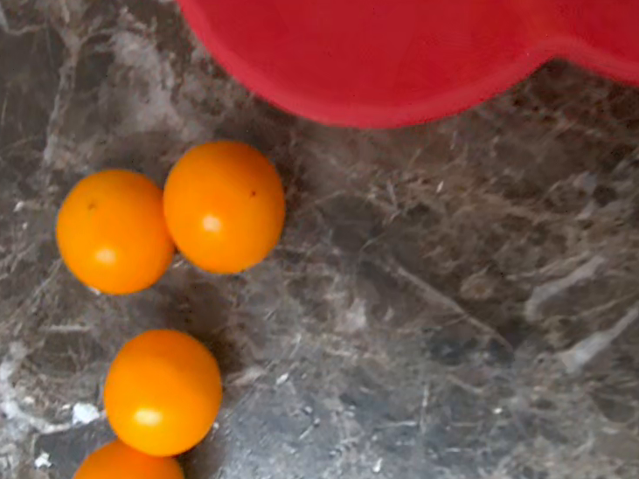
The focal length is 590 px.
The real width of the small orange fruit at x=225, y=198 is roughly 32 mm.
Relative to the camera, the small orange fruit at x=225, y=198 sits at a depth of 150 mm.
